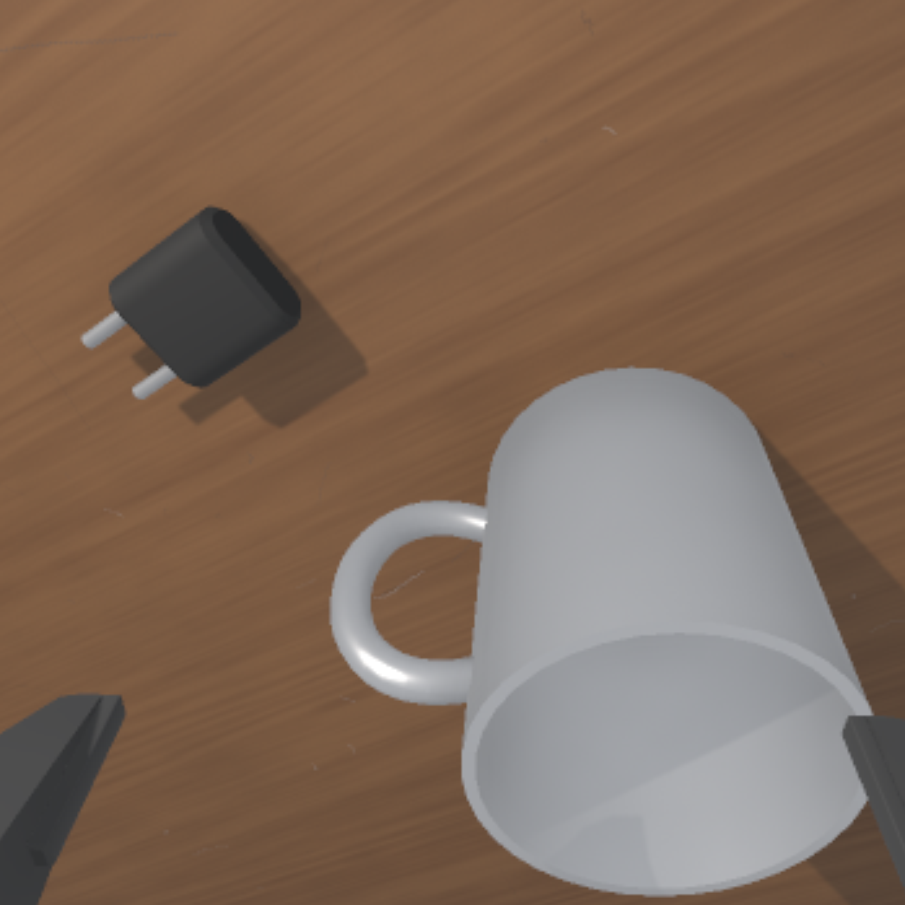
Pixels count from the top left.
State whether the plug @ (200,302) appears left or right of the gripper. left
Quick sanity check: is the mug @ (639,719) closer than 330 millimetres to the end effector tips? yes
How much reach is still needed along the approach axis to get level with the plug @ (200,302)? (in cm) about 13.0 centimetres
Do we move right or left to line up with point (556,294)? right
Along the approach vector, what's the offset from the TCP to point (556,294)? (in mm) about 146 millimetres
